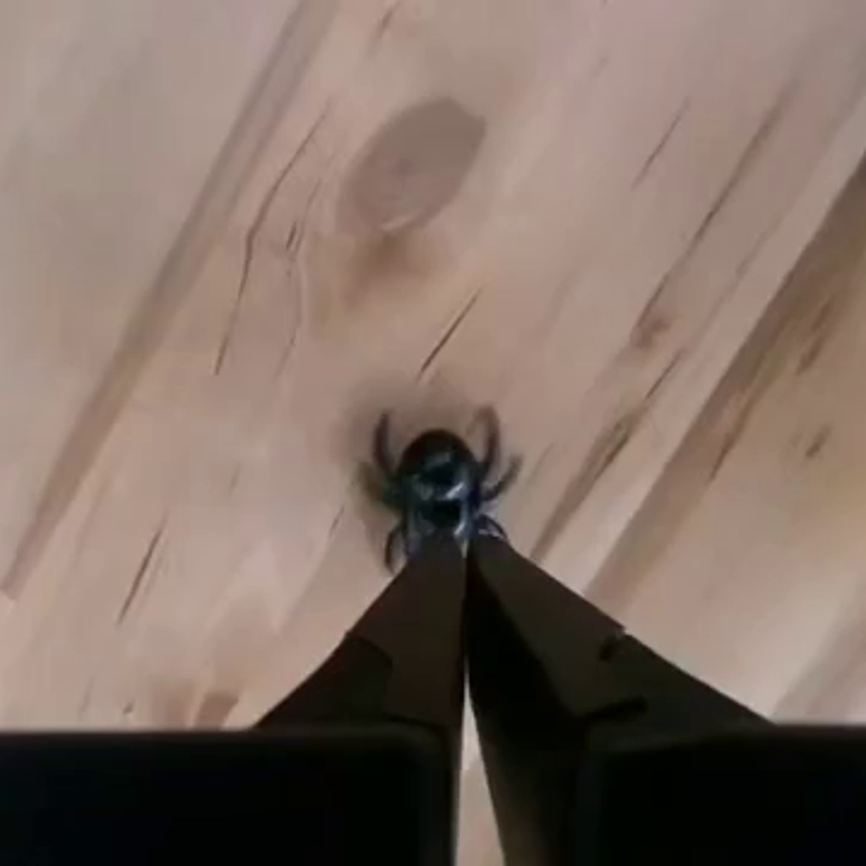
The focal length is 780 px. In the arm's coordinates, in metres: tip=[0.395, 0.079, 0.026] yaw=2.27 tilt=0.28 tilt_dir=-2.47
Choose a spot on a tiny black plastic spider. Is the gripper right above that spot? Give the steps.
Tiny black plastic spider: pixel (434, 472)
Where the gripper would land: (457, 525)
Gap right in the picture ≈ -0.004 m
Gap up in the picture ≈ 0.009 m
Picture right, in the arm's axes = (cos(yaw), sin(yaw)) = (cos(2.27), sin(2.27)) = (-0.644, 0.765)
Picture up, in the arm's axes = (-sin(yaw), cos(yaw)) = (-0.765, -0.644)
Move = gap right × picture right + gap up × picture up = -0.004 × (-0.644, 0.765) + 0.009 × (-0.765, -0.644) = (-0.004, -0.009) m
Goal = tip + move = (0.395, 0.079) + (-0.004, -0.009) = (0.391, 0.070) m
Distance to move = √((-0.004)² + (-0.009)²) = 0.010 m
Lined up (within 0.02 m)? 0.010 < 0.02, so yes
